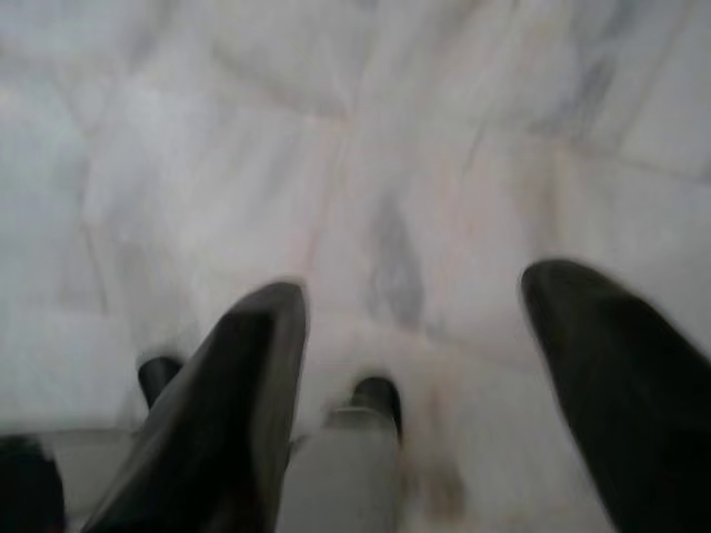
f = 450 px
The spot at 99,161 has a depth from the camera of 0.713 m.
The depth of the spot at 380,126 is 0.660 m.
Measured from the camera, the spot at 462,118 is 0.646 m away.
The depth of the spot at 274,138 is 0.679 m.
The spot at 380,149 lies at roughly 0.659 m from the camera.
